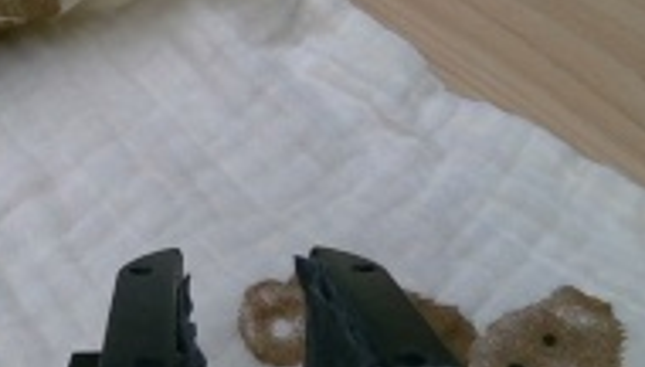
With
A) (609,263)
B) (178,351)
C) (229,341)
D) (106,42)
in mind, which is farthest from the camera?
(106,42)

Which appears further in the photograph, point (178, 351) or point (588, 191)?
point (588, 191)

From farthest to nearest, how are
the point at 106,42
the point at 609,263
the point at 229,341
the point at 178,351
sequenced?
1. the point at 106,42
2. the point at 609,263
3. the point at 229,341
4. the point at 178,351

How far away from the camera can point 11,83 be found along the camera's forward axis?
0.588 feet

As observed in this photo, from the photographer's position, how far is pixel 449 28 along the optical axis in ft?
0.677

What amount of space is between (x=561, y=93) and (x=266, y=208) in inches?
3.18

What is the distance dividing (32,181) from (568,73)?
0.442 feet

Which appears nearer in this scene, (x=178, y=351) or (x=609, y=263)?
(x=178, y=351)

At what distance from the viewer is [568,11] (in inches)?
8.44

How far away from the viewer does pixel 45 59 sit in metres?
0.185

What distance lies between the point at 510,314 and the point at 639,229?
0.038m

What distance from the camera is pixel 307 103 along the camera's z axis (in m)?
0.186

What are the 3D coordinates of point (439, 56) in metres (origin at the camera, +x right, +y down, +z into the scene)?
(0.028, -0.032, 0.201)

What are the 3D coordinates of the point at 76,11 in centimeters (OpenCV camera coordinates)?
(-6.5, -4.6, 19.3)

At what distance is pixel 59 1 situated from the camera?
0.183 metres

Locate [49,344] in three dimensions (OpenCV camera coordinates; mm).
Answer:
(-55, 33, 141)

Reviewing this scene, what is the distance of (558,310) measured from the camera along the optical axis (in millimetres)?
162

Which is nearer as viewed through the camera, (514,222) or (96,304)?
(96,304)

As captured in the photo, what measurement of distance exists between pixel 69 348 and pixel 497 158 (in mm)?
107

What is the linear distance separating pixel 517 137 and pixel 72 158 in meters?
0.105

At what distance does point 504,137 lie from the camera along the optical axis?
0.613ft

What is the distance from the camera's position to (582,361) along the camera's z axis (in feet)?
0.510

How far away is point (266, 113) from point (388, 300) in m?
0.103
